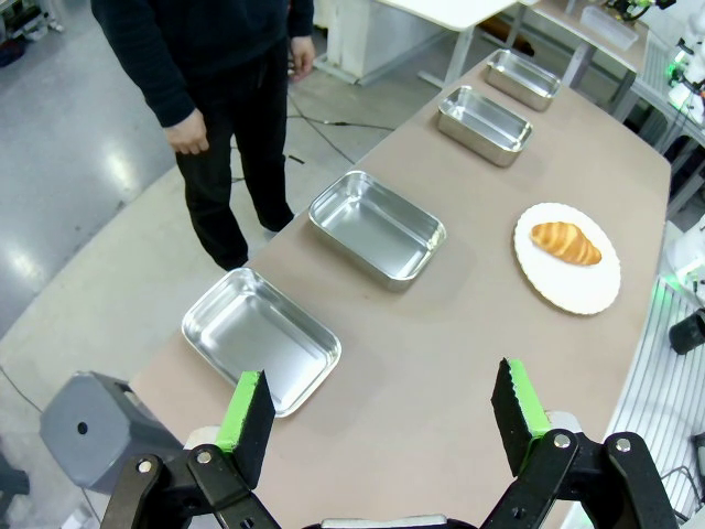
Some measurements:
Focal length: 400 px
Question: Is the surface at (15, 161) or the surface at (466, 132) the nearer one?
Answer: surface at (466, 132)

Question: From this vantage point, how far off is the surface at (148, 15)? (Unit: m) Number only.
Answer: 0.51

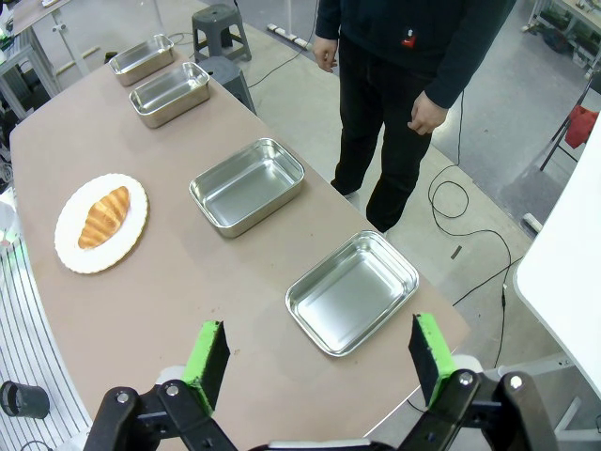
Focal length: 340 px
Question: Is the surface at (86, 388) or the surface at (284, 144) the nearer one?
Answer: surface at (86, 388)

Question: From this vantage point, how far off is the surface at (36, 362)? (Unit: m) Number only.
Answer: 0.60

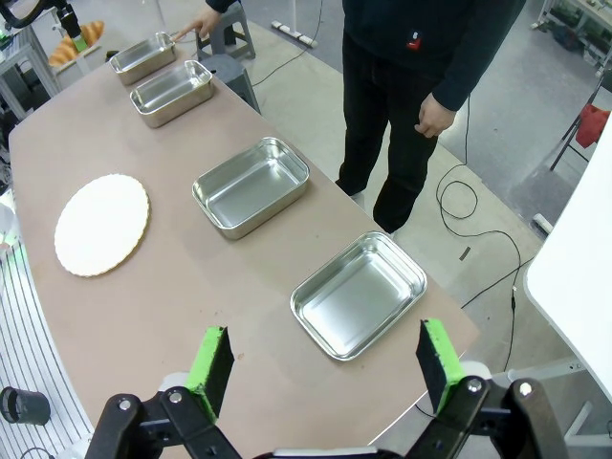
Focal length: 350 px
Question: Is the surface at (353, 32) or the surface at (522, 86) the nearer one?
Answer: surface at (353, 32)

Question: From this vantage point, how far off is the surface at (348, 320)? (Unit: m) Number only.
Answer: 0.52

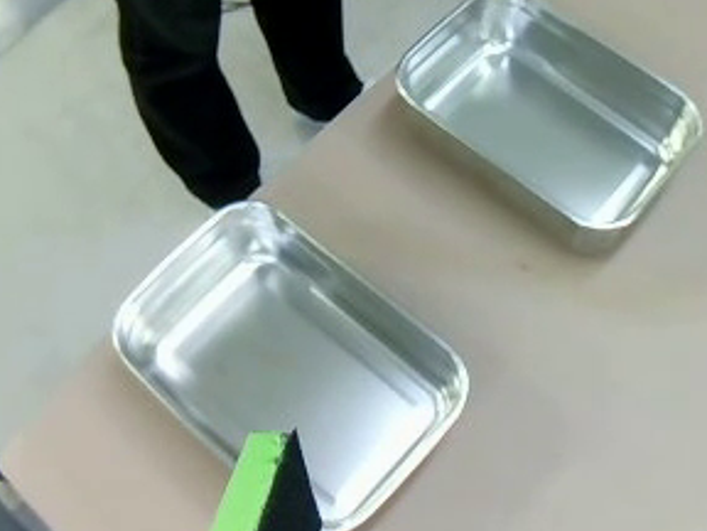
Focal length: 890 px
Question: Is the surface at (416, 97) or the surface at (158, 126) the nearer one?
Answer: surface at (416, 97)

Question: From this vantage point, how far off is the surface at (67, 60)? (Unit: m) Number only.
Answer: 1.81

